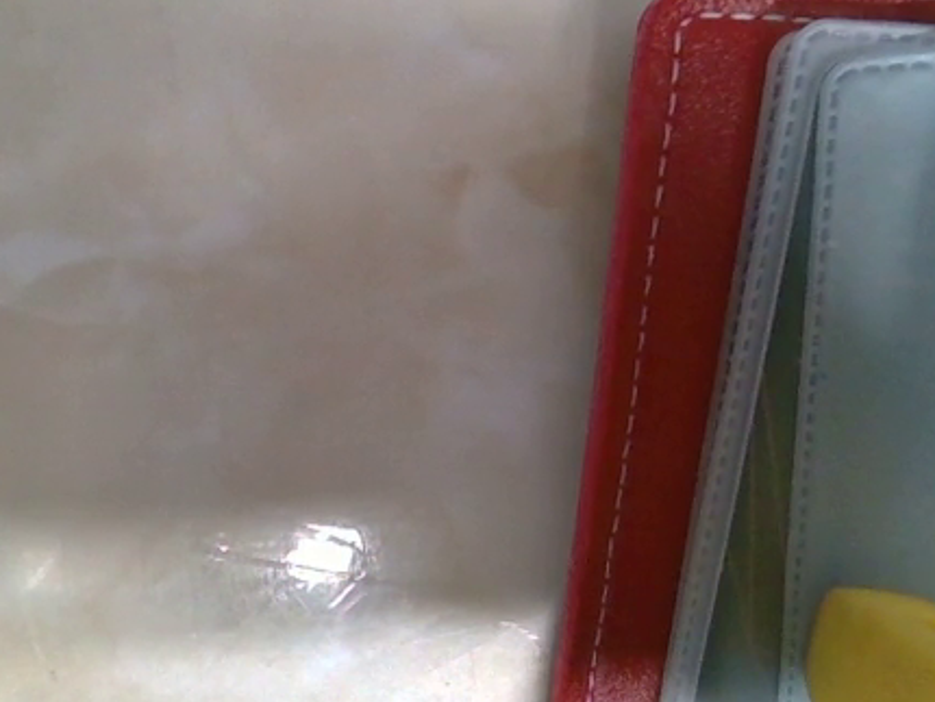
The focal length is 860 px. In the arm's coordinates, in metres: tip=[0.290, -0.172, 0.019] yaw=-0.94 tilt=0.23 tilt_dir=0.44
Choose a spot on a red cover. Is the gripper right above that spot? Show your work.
Red cover: at (709, 33)
Spot straight below the gripper: (383, 585)
Error right in the image ≈ 0.030 m
Error up in the image ≈ 0.063 m
Image right, in the arm's axes = (cos(yaw), sin(yaw)) = (cos(-0.94), sin(-0.94)) = (0.590, -0.808)
Image up, in the arm's axes = (-sin(yaw), cos(yaw)) = (0.808, 0.590)
Move = error right × image right + error up × image up = 0.030 × (0.590, -0.808) + 0.063 × (0.808, 0.590) = (0.069, 0.013) m
Target = tip + move = (0.290, -0.172) + (0.069, 0.013) = (0.359, -0.159) m
Length of the move = √(0.069² + 0.013²) = 0.070 m
Lined up (within 0.02 m)? 0.070 ≥ 0.02, so no
